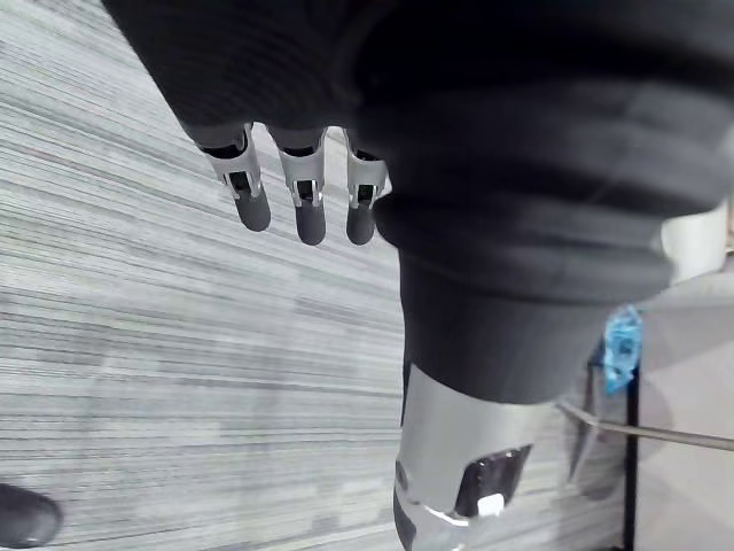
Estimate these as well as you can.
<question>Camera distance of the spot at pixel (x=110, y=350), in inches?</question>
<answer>18.9 inches</answer>
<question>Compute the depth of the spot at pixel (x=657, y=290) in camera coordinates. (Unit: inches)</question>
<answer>2.6 inches</answer>
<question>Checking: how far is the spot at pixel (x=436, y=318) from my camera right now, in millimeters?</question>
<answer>69 millimeters</answer>
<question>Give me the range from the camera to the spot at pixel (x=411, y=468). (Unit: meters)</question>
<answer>0.086 meters</answer>
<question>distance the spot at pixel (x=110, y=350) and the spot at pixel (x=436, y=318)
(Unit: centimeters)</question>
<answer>56.6 centimeters</answer>
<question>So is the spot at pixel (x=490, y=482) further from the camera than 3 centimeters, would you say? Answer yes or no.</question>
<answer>yes</answer>
